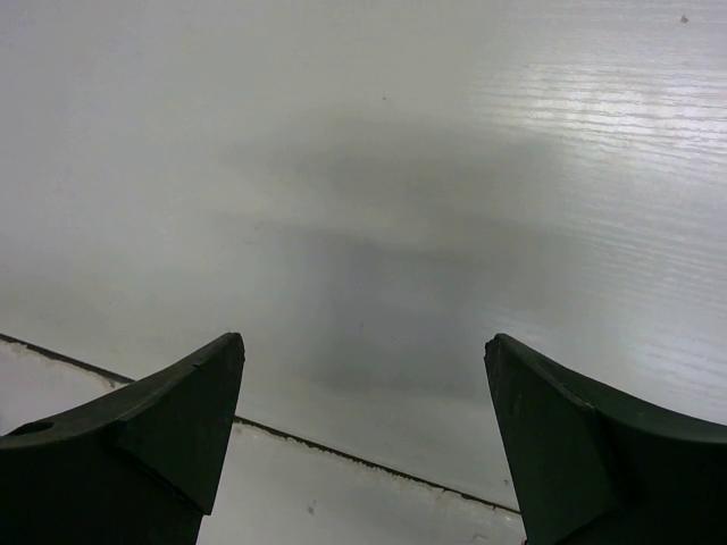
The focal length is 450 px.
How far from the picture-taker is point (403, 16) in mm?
193

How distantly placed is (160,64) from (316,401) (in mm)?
205

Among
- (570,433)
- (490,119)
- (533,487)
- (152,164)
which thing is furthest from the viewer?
(152,164)

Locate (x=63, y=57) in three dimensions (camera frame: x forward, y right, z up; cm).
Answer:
(25.8, -18.0, 12.9)

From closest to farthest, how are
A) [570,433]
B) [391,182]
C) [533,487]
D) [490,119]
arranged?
[570,433], [533,487], [490,119], [391,182]

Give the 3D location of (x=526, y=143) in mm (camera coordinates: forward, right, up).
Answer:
(190, 66, 57)

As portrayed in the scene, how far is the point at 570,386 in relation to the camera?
3.76 inches

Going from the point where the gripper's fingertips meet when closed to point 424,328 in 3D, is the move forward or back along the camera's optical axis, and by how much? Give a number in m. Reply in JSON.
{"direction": "forward", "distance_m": 0.078}

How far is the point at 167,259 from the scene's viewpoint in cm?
26.9

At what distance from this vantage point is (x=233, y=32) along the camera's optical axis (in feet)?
0.721

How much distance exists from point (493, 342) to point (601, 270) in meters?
0.082

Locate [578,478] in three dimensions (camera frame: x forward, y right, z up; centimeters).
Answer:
(8.5, 4.0, -3.9)

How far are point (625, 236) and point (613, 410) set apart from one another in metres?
0.128

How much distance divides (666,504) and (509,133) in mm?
161

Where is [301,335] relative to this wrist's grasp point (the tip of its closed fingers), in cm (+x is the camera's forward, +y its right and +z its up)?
(10.3, -3.7, -1.1)

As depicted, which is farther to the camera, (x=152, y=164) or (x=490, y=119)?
(x=152, y=164)

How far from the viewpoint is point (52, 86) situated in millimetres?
266

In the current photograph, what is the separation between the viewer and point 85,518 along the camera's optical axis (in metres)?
0.066

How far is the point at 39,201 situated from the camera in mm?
293

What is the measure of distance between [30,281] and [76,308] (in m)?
0.045

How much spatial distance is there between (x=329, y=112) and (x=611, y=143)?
0.409 ft

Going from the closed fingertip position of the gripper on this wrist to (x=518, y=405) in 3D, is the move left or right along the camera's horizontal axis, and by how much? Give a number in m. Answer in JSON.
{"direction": "right", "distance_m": 0.042}

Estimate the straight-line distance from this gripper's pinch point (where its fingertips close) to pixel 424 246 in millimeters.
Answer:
81

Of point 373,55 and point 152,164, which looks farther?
point 152,164

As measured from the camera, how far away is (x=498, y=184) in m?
0.198

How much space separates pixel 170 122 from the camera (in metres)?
0.244
